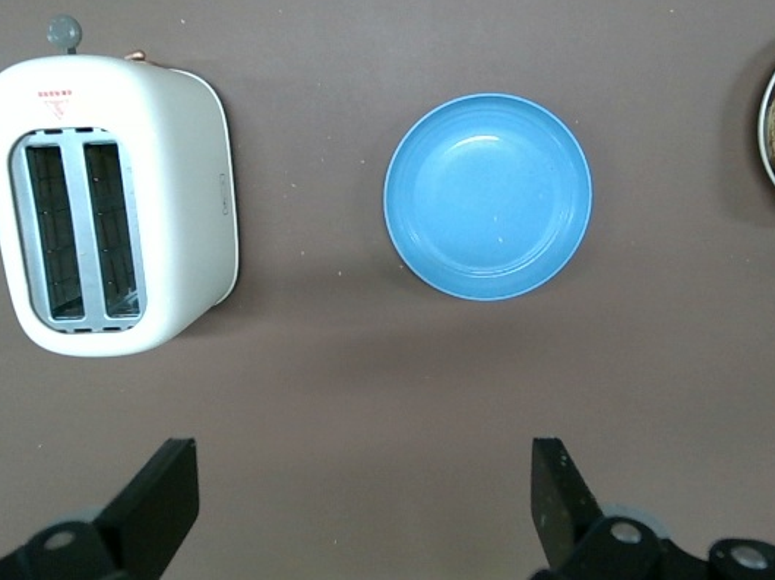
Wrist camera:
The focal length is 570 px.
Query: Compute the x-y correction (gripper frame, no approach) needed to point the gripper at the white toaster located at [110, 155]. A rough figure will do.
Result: 21 cm to the left, then 10 cm up
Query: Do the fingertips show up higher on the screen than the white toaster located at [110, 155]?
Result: no
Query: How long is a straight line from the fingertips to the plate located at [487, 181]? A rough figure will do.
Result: 41 cm
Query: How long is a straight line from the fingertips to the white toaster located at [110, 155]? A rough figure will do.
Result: 35 cm
